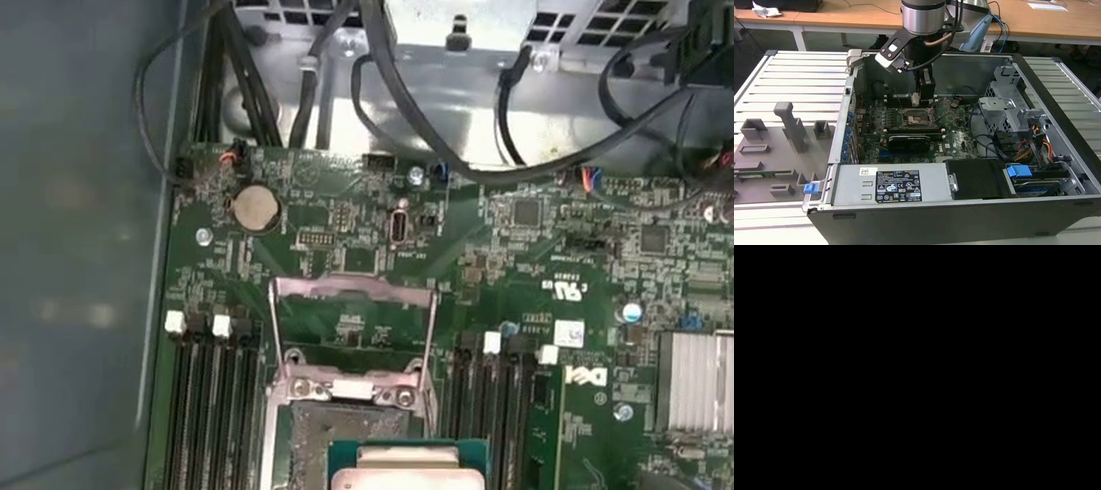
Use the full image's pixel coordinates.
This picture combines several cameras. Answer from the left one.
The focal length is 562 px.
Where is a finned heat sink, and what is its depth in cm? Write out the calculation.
Location: (716, 381)
Opposite edges: (714, 432), (718, 334)
Size in pixels = √((718 - 714)² + (432 - 334)²) = 98 px
True size ≈ 4.2 cm
Depth = focal length · true size / size in pixels = 562 · 4.2 / 98 = 24.1 cm
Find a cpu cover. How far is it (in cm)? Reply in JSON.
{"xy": [353, 290], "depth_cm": 25.3}
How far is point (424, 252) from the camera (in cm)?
25.4
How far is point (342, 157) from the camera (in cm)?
25.7
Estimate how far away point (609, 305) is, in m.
0.251
